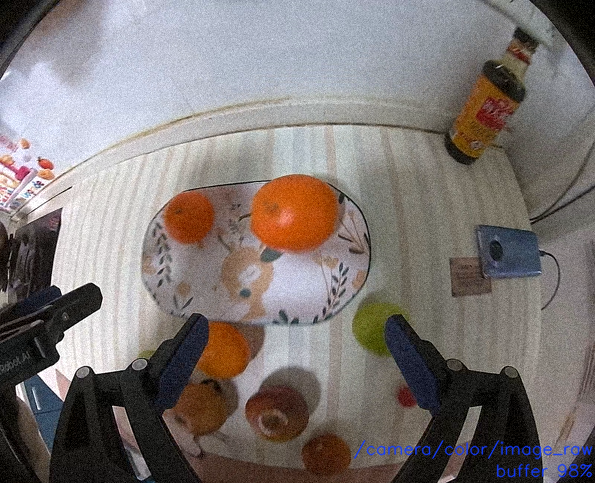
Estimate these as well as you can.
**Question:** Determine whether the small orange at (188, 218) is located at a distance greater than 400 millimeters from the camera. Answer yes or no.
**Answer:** No.

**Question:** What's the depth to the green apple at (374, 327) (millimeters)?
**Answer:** The green apple at (374, 327) sits about 197 millimeters away.

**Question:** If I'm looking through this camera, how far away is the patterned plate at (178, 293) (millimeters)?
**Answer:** 255 millimeters.

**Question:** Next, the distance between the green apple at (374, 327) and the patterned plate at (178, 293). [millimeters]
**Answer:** Roughly 225 millimeters.

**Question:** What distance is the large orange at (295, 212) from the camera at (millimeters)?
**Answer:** Approximately 195 millimeters.

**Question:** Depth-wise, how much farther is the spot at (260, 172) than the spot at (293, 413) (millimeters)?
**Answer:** The gap is 116 millimeters.

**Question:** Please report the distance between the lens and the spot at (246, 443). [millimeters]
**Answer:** Its depth is about 213 millimeters.

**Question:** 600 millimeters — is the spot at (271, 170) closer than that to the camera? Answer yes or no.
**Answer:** Yes.

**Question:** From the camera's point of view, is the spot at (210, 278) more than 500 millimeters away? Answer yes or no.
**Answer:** No.

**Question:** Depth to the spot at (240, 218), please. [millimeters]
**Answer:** Close to 272 millimeters.

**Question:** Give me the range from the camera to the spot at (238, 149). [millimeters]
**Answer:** It's roughly 307 millimeters from the lens.

